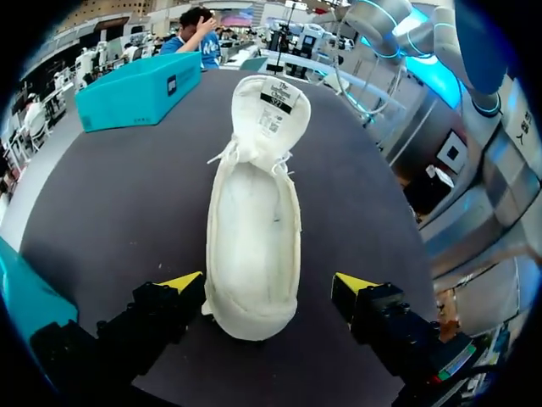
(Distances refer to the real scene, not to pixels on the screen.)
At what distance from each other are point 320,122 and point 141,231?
52.3 centimetres

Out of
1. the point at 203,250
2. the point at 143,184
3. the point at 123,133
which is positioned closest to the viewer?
the point at 203,250

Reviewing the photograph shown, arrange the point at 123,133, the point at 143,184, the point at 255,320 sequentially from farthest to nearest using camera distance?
the point at 123,133 > the point at 143,184 > the point at 255,320

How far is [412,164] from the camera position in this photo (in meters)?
1.535

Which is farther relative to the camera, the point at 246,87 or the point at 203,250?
the point at 203,250

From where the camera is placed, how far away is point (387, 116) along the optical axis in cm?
212.0

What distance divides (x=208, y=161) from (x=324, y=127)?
35.3 cm

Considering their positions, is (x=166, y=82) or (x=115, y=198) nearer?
(x=115, y=198)

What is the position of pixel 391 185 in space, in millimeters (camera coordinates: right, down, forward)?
(318, -58, 386)

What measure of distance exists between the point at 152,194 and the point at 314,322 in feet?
0.957

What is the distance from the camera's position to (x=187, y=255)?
7.87 inches

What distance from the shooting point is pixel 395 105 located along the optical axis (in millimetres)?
1769

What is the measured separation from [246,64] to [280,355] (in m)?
1.188

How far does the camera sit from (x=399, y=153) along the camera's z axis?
1473 millimetres

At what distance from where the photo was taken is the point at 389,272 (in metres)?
0.242

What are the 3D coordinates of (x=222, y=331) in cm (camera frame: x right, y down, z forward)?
(-5.2, 13.7, 15.9)

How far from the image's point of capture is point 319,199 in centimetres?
29.8

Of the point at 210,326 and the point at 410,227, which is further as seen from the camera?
the point at 410,227

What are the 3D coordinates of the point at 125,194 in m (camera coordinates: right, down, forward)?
(-0.233, -0.021, 0.222)

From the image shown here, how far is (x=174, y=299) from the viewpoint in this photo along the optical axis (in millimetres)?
62

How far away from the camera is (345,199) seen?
1.027ft

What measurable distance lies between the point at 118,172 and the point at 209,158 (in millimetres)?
185

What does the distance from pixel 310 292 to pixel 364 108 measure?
12.788ft
